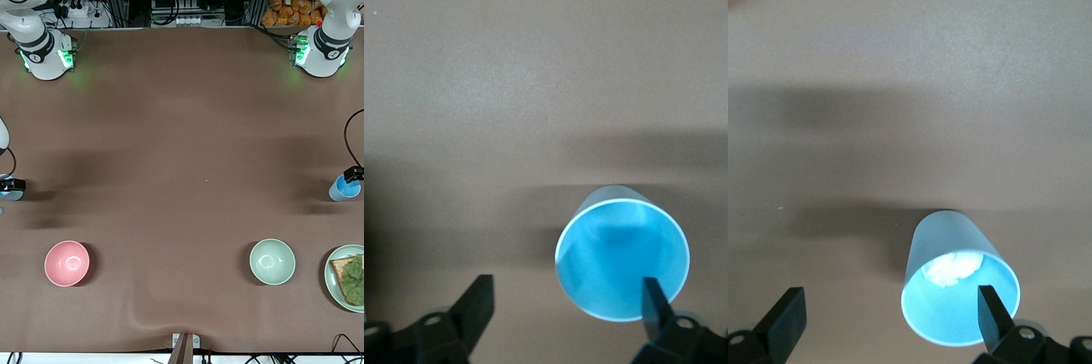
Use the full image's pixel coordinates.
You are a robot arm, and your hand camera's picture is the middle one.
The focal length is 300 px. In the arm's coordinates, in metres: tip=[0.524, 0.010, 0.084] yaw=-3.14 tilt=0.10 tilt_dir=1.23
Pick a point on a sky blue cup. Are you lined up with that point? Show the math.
Sky blue cup: at (623, 258)
Spot straight below the gripper: (570, 277)
Gap right in the picture ≈ 0.037 m
Gap up in the picture ≈ -0.010 m (measured in the arm's xy plane; from this camera angle, the point appears above the landing spot)
Picture right, in the arm's axes = (cos(yaw), sin(yaw)) = (cos(-3.14), sin(-3.14)) = (-1.000, -0.002)
Picture up, in the arm's axes = (-sin(yaw), cos(yaw)) = (0.002, -1.000)
Move = gap right × picture right + gap up × picture up = 0.037 × (-1.000, -0.002) + (-0.010) × (0.002, -1.000) = (-0.037, 0.010) m
New position = tip + move = (0.524, 0.010) + (-0.037, 0.010) = (0.487, 0.020) m
Distance to move = √((-0.037)² + 0.010²) = 0.038 m
Lined up (within 0.02 m)? 0.038 ≥ 0.02, so no
